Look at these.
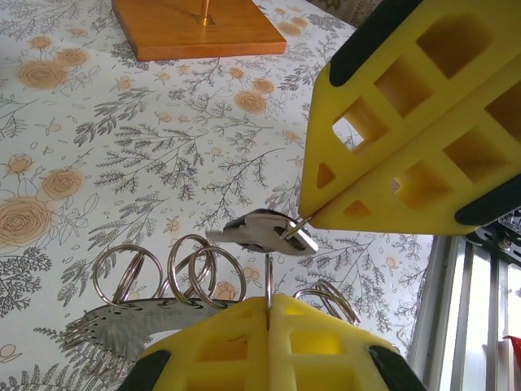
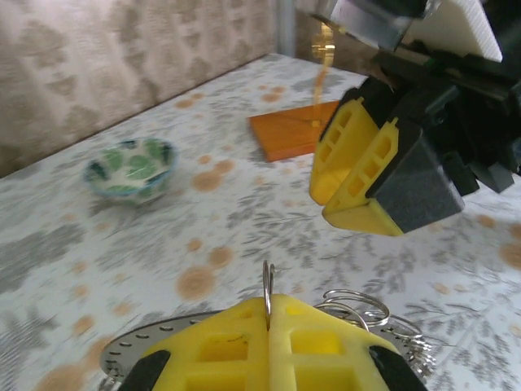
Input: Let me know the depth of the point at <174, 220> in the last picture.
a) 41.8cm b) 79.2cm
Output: a) 41.8cm
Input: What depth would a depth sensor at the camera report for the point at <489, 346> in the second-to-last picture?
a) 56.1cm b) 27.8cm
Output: b) 27.8cm
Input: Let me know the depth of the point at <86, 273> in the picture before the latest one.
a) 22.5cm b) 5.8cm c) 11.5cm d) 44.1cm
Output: a) 22.5cm
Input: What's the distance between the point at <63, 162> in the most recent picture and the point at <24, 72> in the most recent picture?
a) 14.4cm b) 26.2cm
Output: a) 14.4cm
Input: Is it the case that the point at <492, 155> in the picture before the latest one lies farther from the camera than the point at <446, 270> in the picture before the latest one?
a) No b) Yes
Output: a) No
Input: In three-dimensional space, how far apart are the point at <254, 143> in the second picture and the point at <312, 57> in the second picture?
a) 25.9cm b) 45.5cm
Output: b) 45.5cm
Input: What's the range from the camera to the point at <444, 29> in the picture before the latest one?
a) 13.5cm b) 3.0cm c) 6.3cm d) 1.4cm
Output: c) 6.3cm
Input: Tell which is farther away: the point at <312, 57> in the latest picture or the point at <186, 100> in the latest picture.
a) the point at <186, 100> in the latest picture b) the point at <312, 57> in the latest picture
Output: b) the point at <312, 57> in the latest picture
